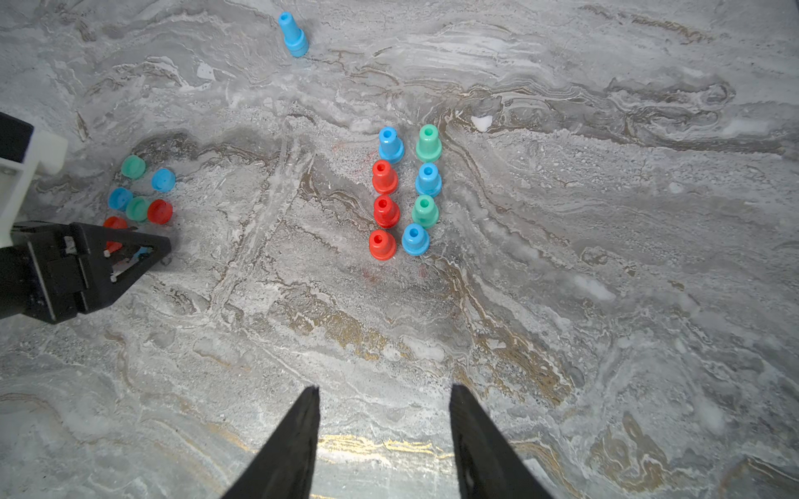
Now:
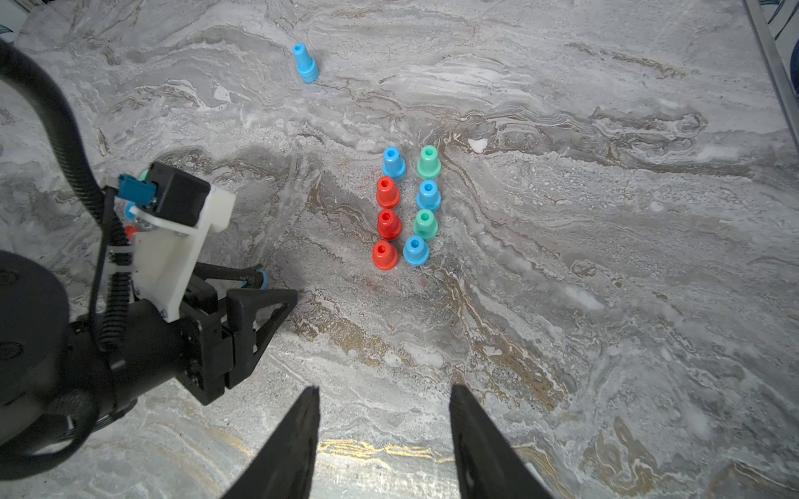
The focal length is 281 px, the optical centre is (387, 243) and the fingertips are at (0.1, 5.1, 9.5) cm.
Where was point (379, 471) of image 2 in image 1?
[378, 466]
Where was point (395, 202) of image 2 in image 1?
[392, 187]
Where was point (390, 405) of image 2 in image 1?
[389, 400]
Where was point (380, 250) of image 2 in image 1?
[376, 240]
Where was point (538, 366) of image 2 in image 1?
[544, 359]
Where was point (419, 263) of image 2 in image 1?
[419, 252]
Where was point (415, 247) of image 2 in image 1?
[414, 236]
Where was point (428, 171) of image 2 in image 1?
[427, 153]
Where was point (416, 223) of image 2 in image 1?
[415, 209]
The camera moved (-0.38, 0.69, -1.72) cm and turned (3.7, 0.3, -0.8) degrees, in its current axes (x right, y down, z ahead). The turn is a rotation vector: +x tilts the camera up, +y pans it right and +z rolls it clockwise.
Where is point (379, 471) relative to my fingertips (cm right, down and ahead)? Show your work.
Same point in image 1: (378, 466)
Lens distortion: small
Corrected for the turn = (378, 466) rotated by (-3.7, -0.3, 0.8) degrees = (373, 497)
Shift in y = 497 − 471 = 26 px
Pixels from centre = 497 − 243 = 254 px
Depth = (focal length × move down − pixels from centre × move ahead) ÷ shift = (281 × 0.69 − 254 × (-1.72)) ÷ 26 = (193.89 − (-436.88)) ÷ 26 = 630.77 ÷ 26 = 24.3 cm
Right of the camera ≈ -0.7 cm
Down from the camera ≈ 18.4 cm
Offset = (right, down, depth) − fingertips = (-0.7, 18.4, 24.3) − (0.1, 5.1, 9.5) = (-0.8, 13.3, 14.8) cm
Between the fingers? no
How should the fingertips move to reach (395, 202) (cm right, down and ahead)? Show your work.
Same point in image 1: (392, 187)
Lens distortion: small
Corrected for the turn = (392, 187) rotated by (-3.7, -0.3, 0.8) degrees = (391, 206)
Shift in x = 391 − 395 = -4 px, too small to triangulate
Depth ≈ 29.8 cm
Right of the camera ≈ 0.8 cm
Down from the camera ≈ -4.1 cm
Offset = (right, down, depth) − fingertips = (0.8, -4.1, 29.8) − (0.1, 5.1, 9.5) = (0.7, -9.2, 20.3) cm
Between the fingers? no
